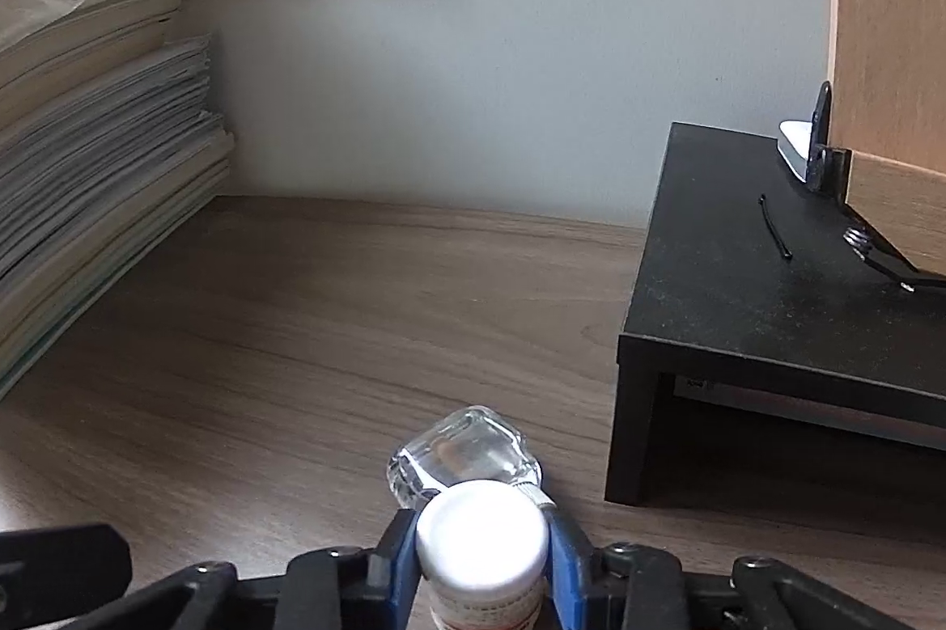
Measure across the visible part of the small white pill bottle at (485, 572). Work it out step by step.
True size ≈ 2.4 cm
Edges: (423, 572), (543, 572)
Apparent size = 543 − 423 = 120 px
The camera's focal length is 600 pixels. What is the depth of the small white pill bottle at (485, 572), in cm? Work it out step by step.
Depth = focal length × true size ÷ apparent size = 600 × 2.4 ÷ 120 = 12.0 cm
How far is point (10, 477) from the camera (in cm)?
23.6
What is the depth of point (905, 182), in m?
0.15
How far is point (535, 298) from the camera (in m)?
0.31
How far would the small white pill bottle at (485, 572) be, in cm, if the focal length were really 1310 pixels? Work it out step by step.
Depth = focal length × true size ÷ apparent size = 1310 × 2.4 ÷ 120 = 26.2 cm
